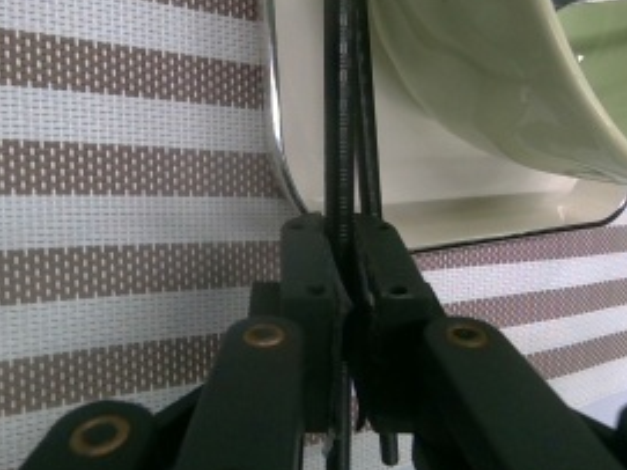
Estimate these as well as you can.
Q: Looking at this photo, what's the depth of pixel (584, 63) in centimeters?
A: 16.7
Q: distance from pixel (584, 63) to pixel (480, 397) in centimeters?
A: 14.7
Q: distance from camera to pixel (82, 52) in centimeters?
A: 10.5
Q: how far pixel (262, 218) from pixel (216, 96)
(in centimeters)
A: 3.3
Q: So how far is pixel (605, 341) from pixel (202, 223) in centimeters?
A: 18.2
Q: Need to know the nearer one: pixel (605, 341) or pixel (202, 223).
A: pixel (202, 223)
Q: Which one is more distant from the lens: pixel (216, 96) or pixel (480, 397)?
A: pixel (216, 96)
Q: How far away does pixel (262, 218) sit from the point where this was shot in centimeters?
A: 13.0
